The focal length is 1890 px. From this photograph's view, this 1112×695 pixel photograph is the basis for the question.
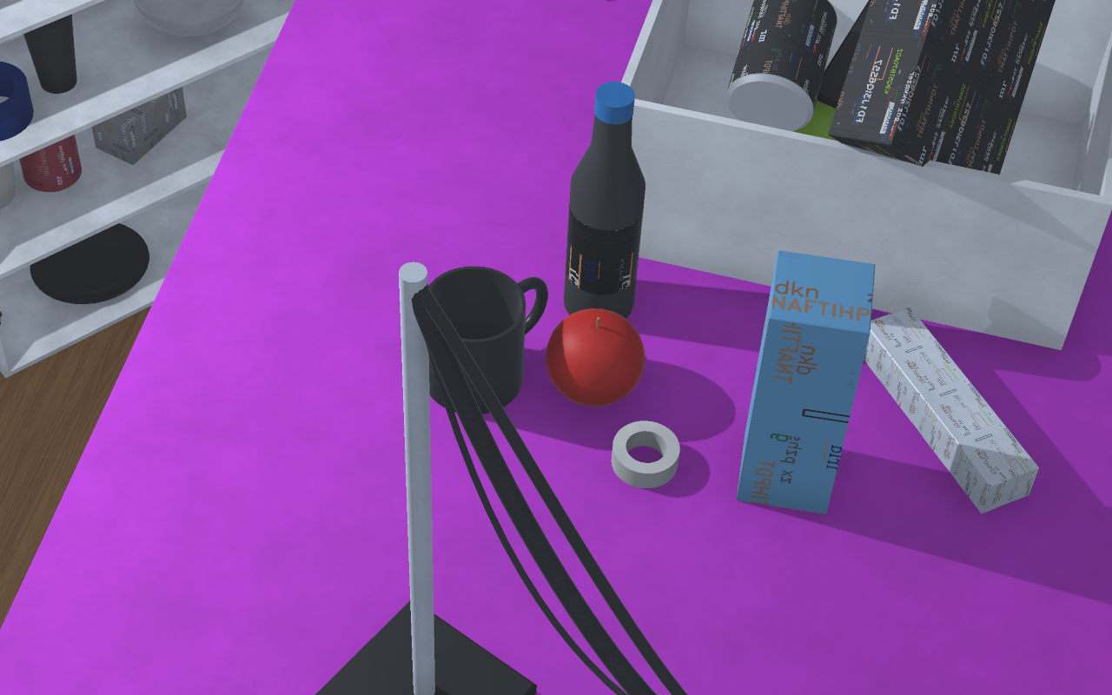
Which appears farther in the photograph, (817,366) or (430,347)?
(817,366)

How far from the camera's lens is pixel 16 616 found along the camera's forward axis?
1383mm

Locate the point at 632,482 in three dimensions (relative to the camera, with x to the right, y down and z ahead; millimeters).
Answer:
(60, 106, 1480)

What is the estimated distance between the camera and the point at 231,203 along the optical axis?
1675 millimetres

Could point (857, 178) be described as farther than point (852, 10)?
No

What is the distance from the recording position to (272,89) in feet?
5.83

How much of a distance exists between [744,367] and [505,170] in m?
0.31

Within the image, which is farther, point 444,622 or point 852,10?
point 852,10

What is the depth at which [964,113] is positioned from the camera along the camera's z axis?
59.79 inches

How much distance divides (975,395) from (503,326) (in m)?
0.38

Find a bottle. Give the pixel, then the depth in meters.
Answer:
(605, 210), 1.491 meters

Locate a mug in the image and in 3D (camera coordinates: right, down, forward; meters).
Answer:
(486, 315), at (-0.057, -0.026, 1.551)

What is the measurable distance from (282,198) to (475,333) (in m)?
0.24

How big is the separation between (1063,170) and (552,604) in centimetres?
67.5

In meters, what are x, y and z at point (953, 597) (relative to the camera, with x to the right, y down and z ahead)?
(0.299, 0.188, 1.425)

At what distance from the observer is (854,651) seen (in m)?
1.39

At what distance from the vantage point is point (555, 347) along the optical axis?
59.07 inches

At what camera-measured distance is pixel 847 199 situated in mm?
1538

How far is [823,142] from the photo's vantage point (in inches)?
59.22
